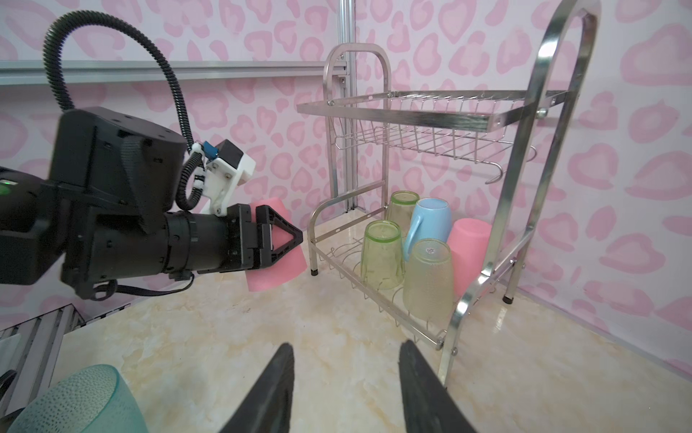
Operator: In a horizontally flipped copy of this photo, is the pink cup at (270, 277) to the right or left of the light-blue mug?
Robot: Right.
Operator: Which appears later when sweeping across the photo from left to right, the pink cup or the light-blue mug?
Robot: The light-blue mug.
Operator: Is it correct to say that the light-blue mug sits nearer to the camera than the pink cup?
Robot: No.
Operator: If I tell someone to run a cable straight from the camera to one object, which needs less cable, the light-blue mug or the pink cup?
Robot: The pink cup.
